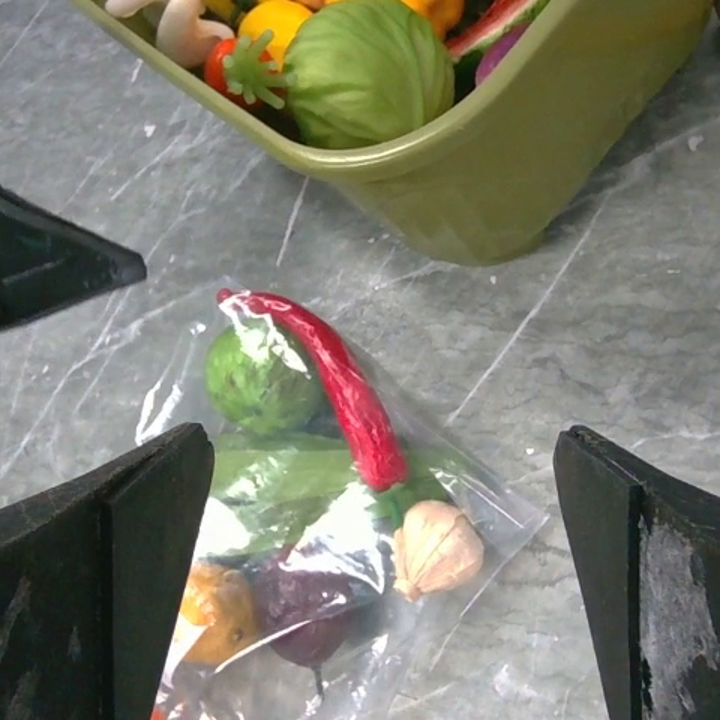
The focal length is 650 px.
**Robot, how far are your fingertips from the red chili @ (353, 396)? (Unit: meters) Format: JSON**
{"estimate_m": 0.197}

